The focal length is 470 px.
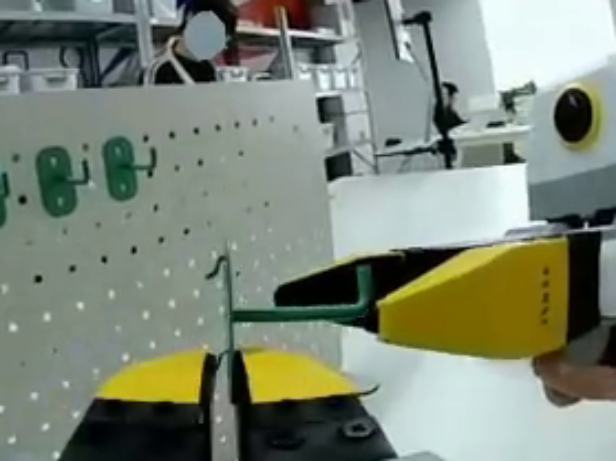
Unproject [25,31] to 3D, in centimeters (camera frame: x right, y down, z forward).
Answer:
(-161.1, -110.3, 214.6)

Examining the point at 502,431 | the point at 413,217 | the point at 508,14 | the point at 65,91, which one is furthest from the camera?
the point at 508,14

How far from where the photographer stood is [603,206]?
16.1cm

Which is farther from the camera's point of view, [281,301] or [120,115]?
[120,115]

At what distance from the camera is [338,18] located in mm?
4563

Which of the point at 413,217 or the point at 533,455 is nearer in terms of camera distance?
the point at 533,455

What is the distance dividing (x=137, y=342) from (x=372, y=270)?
0.740 feet

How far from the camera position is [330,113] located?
4.379m

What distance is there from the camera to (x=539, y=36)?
481.3 centimetres

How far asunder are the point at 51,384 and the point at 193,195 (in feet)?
0.601

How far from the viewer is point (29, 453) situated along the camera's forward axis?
0.250 metres

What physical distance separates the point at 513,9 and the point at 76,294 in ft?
19.395

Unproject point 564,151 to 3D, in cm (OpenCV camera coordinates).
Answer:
(11.2, -2.7, 17.8)

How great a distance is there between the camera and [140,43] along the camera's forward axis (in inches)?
96.46

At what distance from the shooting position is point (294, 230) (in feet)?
1.594

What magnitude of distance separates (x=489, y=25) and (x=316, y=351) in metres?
5.630

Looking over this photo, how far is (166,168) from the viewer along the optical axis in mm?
339

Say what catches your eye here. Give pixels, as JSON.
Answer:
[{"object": "thin green wire hook", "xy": [272, 314]}]
